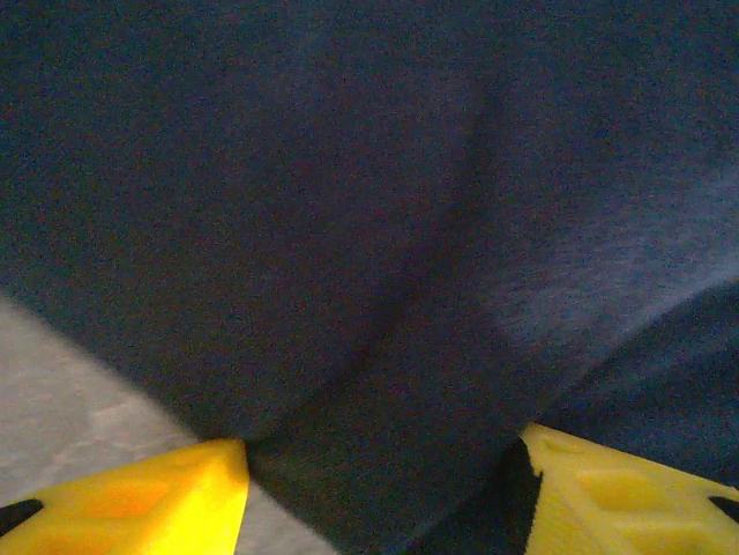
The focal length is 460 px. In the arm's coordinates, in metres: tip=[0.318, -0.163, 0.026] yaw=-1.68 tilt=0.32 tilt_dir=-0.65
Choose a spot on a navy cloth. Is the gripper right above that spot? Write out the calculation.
Navy cloth: at (375, 236)
Going straight down, the gripper lands at: (362, 425)
Offset right in the picture ≈ 0.004 m
Offset up in the picture ≈ 0.042 m
Picture right, in the arm's axes = (cos(yaw), sin(yaw)) = (cos(-1.68), sin(-1.68)) = (-0.109, -0.994)
Picture up, in the arm's axes = (-sin(yaw), cos(yaw)) = (0.994, -0.109)
Move = offset right × picture right + offset up × picture up = 0.004 × (-0.109, -0.994) + 0.042 × (0.994, -0.109) = (0.041, -0.009) m
New position = tip + move = (0.318, -0.163) + (0.041, -0.009) = (0.359, -0.172) m
Length of the move = √(0.041² + (-0.009)²) = 0.042 m
Lined up (within 0.02 m)? 0.042 ≥ 0.02, so no
